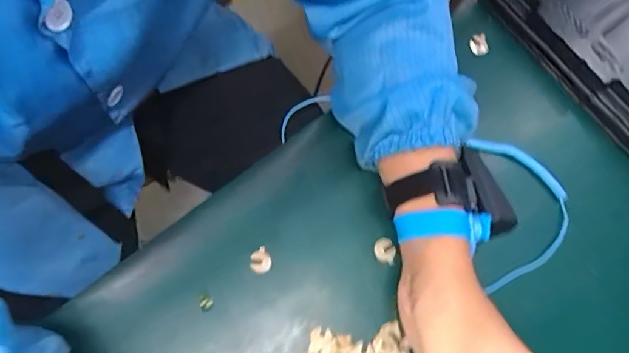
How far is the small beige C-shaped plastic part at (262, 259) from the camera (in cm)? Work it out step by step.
Edges: (261, 246), (261, 274)
Real size ≈ 2.4 cm
Size in pixels = 274 - 246 = 28 px
Focal length ≈ 480 px
Depth = focal length * real size / size in pixels = 480 * 2.4 / 28 = 41.1 cm
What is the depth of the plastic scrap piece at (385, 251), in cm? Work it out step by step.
Edges: (384, 237), (384, 263)
Real size ≈ 2.3 cm
Size in pixels = 263 - 237 = 26 px
Depth = focal length * real size / size in pixels = 480 * 2.3 / 26 = 42.5 cm
